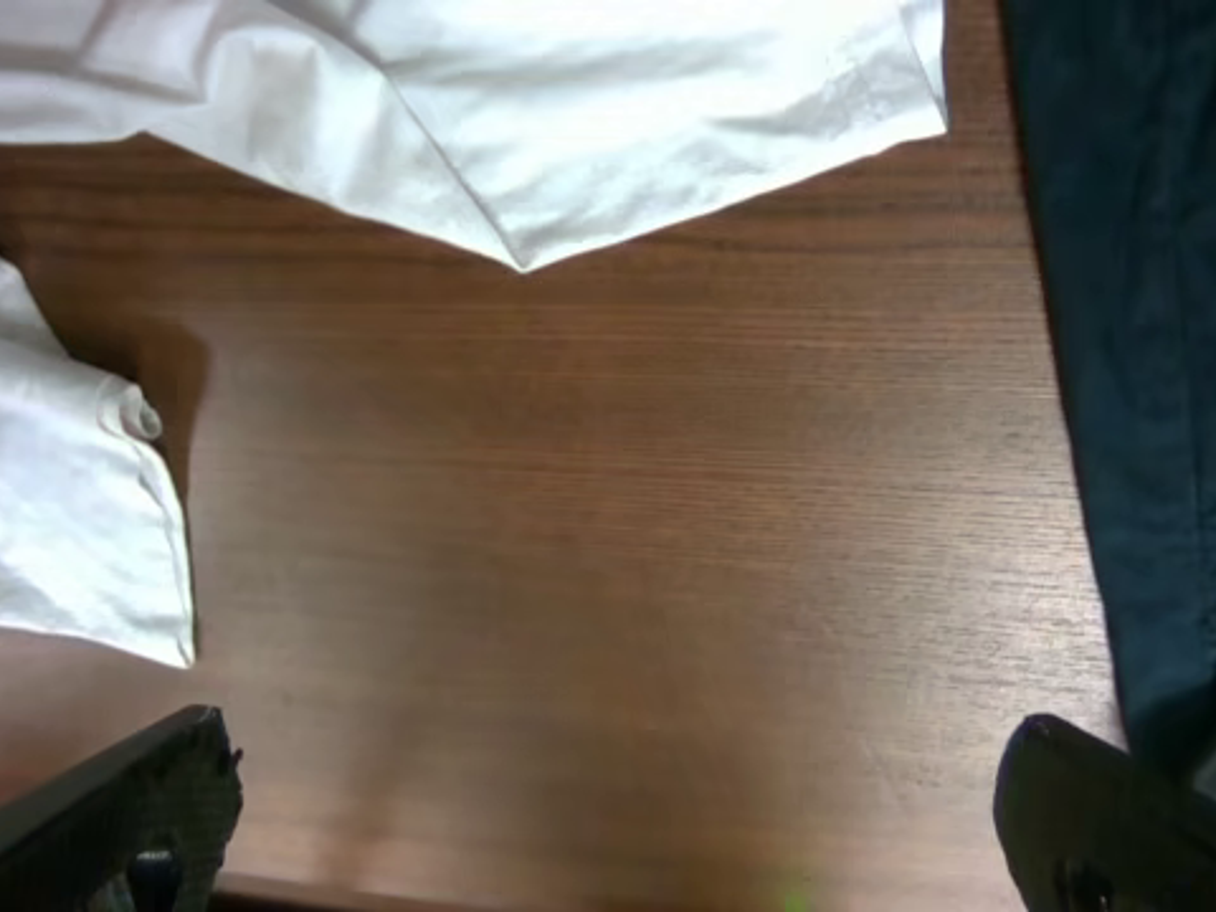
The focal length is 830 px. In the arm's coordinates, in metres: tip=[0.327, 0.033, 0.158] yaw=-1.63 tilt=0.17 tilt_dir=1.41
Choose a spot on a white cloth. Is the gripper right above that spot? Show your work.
White cloth: pixel (530, 127)
Spot straight below the gripper: (711, 347)
Offset right in the picture ~ -0.055 m
Offset up in the picture ~ 0.062 m
Picture right, in the arm's axes = (cos(yaw), sin(yaw)) = (cos(-1.63), sin(-1.63)) = (-0.059, -0.998)
Picture up, in the arm's axes = (-sin(yaw), cos(yaw)) = (0.998, -0.059)
Move = offset right * picture right + offset up * picture up = -0.055 * (-0.059, -0.998) + 0.062 * (0.998, -0.059) = (0.065, 0.051) m
Goal = tip + move = (0.327, 0.033) + (0.065, 0.051) = (0.392, 0.084) m
Length of the move = sqrt(0.065**2 + 0.051**2) = 0.083 m
Lined up (within 0.02 m)? 0.083 >= 0.02, so no
